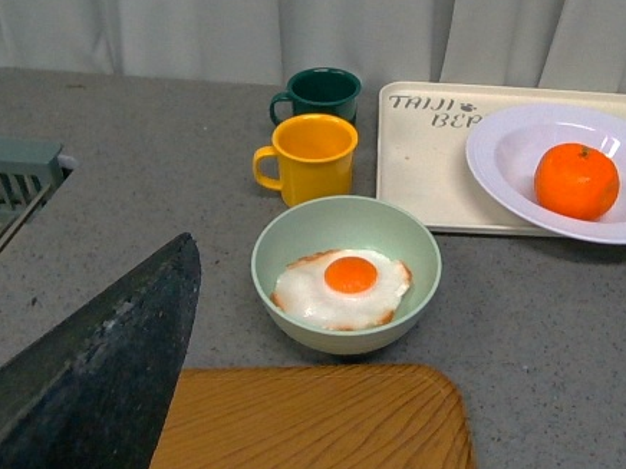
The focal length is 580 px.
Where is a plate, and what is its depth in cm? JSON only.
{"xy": [504, 148], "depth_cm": 61.3}
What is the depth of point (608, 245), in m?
0.52
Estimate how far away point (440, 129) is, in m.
0.66
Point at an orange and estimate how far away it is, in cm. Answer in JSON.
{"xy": [577, 184], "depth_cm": 50.8}
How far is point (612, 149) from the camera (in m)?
0.63
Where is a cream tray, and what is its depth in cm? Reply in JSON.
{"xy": [425, 177], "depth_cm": 58.9}
